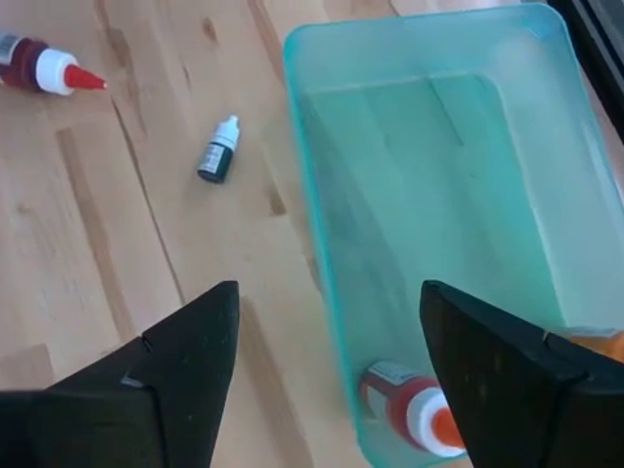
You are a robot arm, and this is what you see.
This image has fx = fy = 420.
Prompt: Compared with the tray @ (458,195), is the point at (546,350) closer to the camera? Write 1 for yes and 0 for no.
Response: 1

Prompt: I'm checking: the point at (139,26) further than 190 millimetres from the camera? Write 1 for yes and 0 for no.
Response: 1

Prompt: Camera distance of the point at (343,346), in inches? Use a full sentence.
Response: From the lens, the point at (343,346) is about 11.3 inches away.

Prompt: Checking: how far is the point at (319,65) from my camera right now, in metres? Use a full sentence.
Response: From the viewpoint of this photo, the point at (319,65) is 0.307 metres away.

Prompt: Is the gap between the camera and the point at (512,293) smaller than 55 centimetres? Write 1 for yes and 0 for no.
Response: 1

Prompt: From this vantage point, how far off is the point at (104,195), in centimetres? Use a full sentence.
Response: The point at (104,195) appears at a camera distance of 28.6 centimetres.

